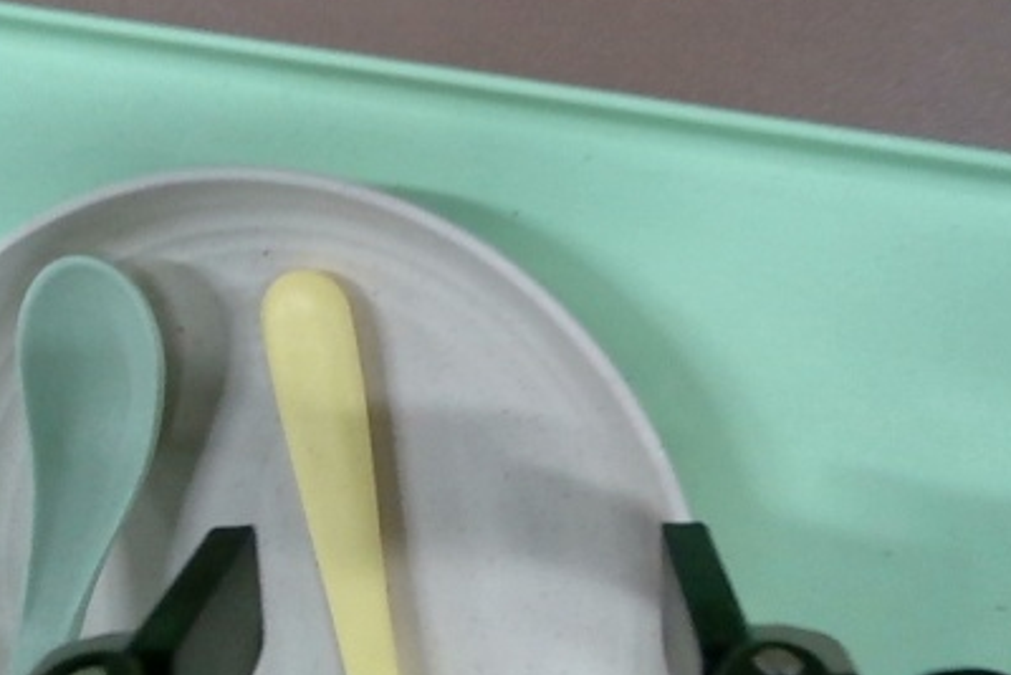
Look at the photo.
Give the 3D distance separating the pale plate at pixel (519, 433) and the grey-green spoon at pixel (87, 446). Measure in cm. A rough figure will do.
10cm
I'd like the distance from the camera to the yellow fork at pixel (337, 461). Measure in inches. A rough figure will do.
9in
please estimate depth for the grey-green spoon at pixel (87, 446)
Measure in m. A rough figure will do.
0.22m
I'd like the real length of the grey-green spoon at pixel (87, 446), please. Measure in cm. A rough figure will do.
8cm
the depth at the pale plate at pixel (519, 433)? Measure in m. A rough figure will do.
0.22m
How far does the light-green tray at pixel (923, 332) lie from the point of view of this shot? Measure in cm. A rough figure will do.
21cm
